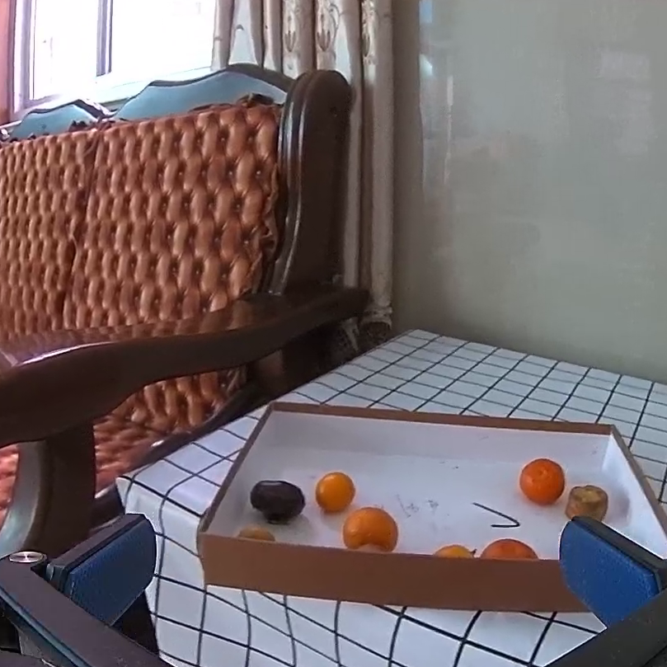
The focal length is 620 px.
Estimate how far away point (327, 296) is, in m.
0.871
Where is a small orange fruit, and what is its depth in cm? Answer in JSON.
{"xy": [371, 525], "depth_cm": 42.5}
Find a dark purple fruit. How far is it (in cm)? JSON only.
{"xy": [275, 500], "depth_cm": 46.1}
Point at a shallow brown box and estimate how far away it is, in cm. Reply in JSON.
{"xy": [444, 473], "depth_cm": 54.8}
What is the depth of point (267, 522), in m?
0.465
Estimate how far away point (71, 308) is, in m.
1.082
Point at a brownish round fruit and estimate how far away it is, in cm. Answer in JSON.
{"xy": [504, 548], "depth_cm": 39.6}
